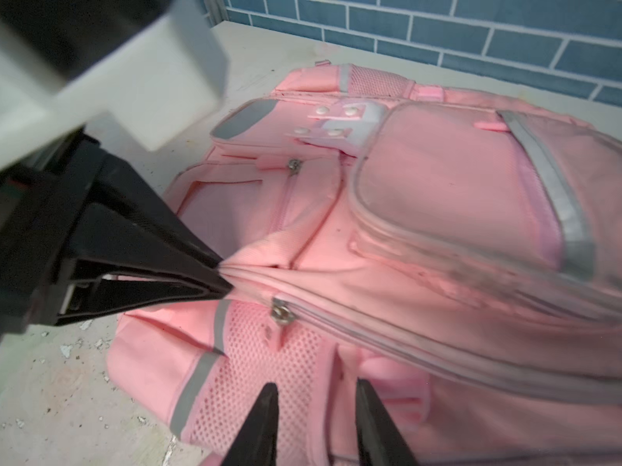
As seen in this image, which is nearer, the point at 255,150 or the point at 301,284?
the point at 301,284

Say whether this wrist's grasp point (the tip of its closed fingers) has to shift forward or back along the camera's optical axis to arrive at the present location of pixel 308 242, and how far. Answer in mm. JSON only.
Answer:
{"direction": "forward", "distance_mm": 50}

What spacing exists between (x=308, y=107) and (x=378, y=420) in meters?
0.269

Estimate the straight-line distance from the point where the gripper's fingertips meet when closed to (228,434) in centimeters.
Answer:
7.6

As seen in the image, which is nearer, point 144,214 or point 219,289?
point 144,214

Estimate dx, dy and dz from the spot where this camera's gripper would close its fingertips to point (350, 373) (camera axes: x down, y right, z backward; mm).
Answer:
(12, 20, -37)

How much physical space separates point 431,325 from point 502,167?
120 mm

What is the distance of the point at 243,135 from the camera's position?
0.808 feet

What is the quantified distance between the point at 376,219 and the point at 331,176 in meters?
0.064

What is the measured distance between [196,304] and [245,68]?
0.482m

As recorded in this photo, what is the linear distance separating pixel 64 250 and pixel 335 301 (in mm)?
98

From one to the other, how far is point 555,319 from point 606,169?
0.122 m

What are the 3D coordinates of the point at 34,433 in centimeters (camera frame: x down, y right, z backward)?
(15.1, -22.3, -20.7)

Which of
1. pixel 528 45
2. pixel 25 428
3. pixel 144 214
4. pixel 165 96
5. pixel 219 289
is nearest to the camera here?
pixel 165 96

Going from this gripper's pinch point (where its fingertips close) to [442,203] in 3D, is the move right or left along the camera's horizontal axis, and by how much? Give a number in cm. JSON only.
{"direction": "right", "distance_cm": 7.4}

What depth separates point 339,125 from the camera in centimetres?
24.5

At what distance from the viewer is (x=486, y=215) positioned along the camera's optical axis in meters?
0.143

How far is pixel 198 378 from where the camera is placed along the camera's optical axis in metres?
0.145

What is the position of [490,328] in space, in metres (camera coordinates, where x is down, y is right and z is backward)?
(0.039, 0.079, -0.113)

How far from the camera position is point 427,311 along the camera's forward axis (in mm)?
115

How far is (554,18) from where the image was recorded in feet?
1.140

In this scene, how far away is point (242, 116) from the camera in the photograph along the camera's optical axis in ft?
0.897

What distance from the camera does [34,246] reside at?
7.9 centimetres

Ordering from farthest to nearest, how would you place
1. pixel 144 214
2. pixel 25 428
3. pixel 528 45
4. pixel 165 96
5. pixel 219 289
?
1. pixel 528 45
2. pixel 25 428
3. pixel 219 289
4. pixel 144 214
5. pixel 165 96

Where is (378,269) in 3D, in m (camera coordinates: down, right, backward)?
(0.017, 0.033, -0.126)

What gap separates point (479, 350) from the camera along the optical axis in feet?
0.349

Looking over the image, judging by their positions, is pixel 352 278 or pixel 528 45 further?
pixel 528 45
